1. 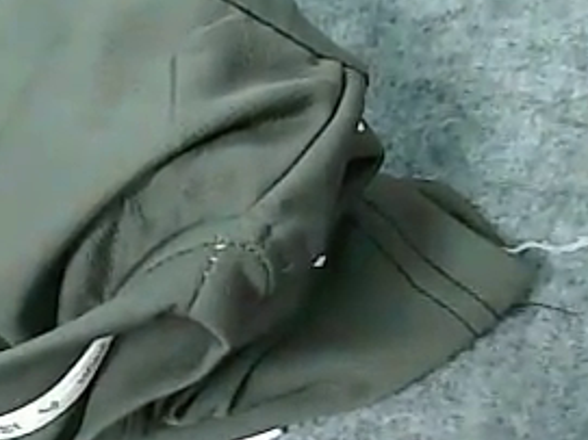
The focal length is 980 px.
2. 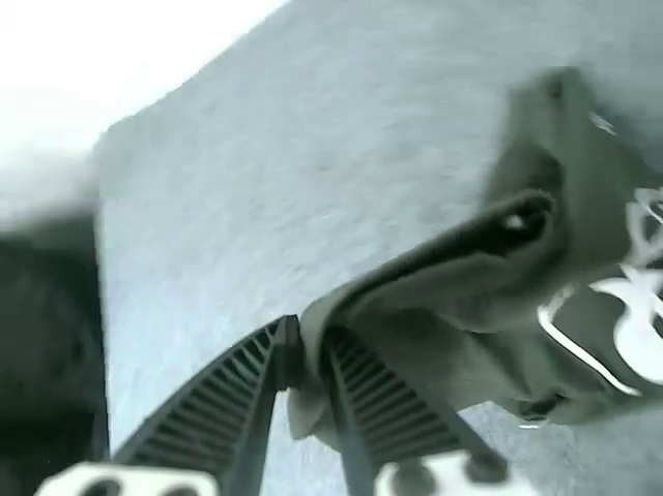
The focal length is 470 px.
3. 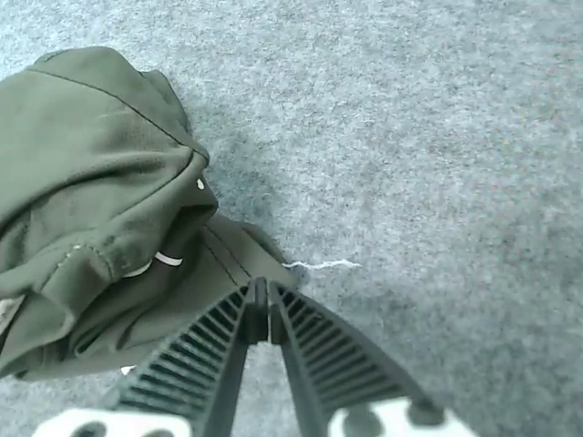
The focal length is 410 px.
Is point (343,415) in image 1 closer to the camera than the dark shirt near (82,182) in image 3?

No

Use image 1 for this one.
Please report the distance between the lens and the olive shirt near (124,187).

7.8 in

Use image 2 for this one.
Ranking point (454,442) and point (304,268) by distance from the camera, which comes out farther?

Point (304,268)

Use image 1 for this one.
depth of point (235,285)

7.2 in

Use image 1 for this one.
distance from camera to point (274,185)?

7.6 in

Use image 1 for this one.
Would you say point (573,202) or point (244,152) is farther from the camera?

Point (573,202)

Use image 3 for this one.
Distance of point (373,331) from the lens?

6.6 in

